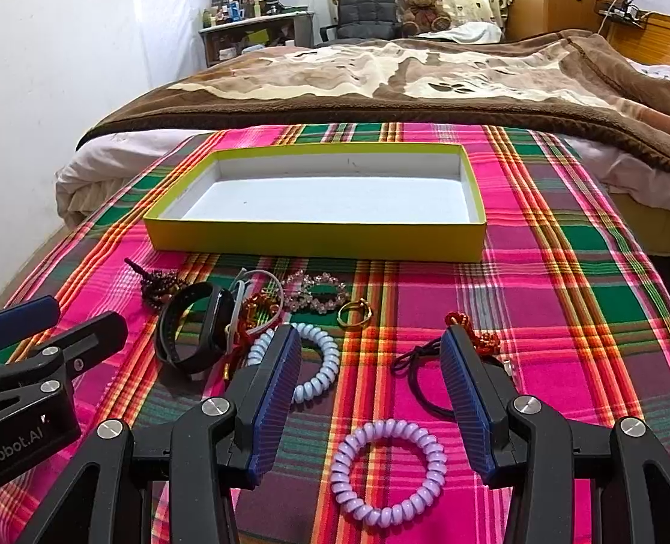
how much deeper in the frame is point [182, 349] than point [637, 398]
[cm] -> 7.4
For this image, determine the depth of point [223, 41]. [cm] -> 225.7
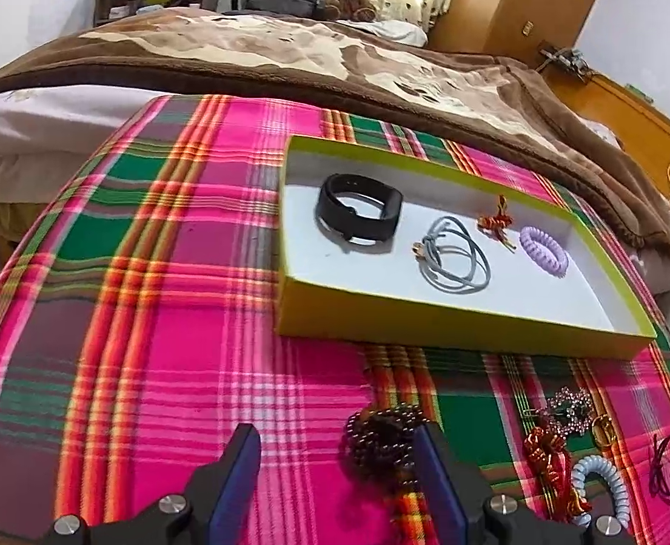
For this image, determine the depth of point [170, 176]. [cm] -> 23.5
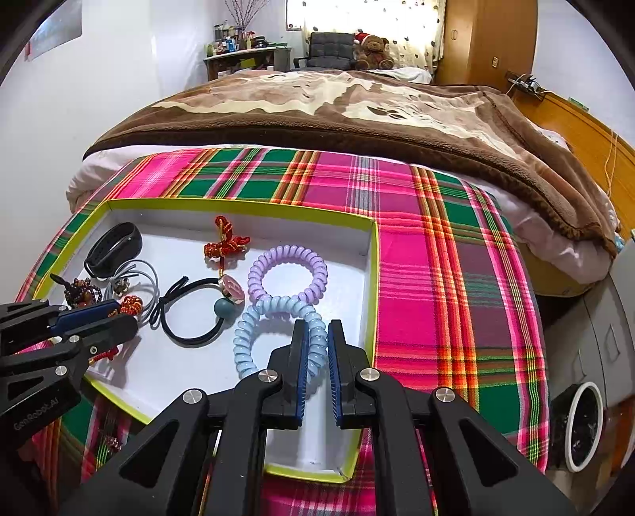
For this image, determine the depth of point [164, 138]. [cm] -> 43.2
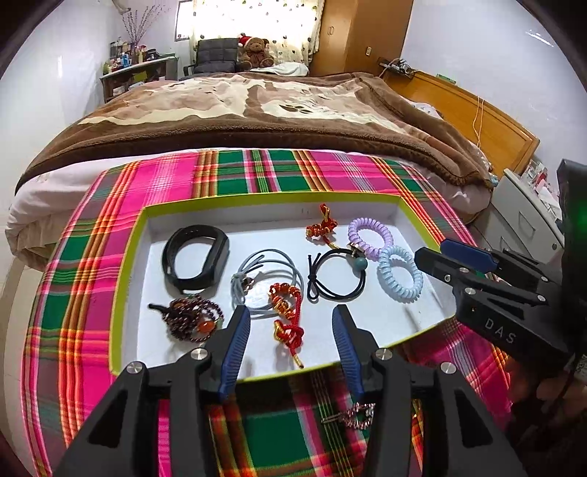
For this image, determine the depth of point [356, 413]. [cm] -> 12.1
